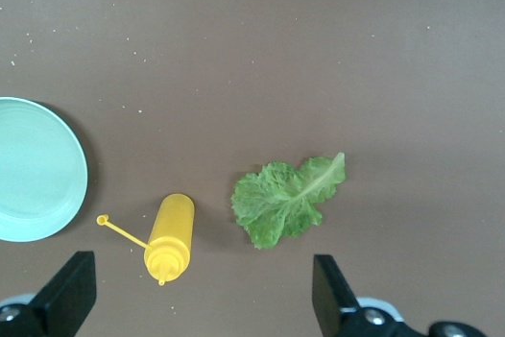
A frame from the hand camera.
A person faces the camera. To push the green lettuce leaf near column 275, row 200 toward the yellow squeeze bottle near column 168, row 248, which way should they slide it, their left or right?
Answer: right
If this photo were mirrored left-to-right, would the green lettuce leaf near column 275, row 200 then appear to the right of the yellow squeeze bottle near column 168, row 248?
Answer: no
